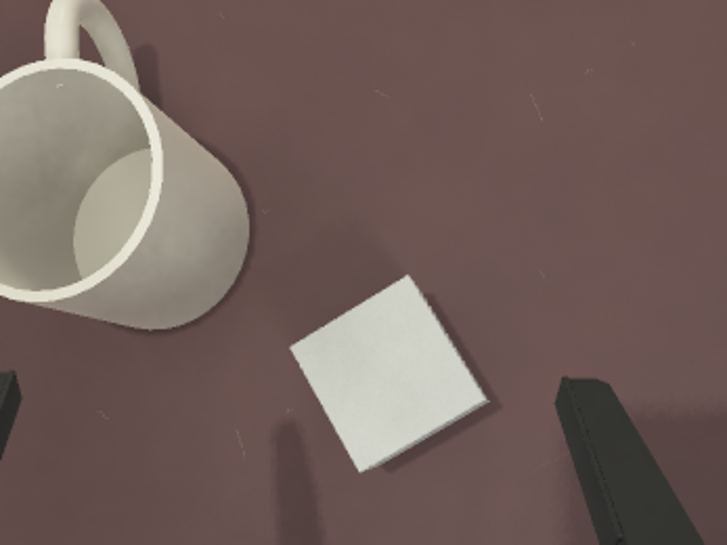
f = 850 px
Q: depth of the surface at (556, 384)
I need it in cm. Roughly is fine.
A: About 27 cm from the camera.
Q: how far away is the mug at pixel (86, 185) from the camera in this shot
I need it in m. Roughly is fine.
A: Its depth is about 0.31 m.
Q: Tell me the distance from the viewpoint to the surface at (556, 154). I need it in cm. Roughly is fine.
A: Close to 29 cm.
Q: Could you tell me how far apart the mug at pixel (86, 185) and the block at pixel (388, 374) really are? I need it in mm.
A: It's about 139 mm.
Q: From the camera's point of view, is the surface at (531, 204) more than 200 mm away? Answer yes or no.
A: yes
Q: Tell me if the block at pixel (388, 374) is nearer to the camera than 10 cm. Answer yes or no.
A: no
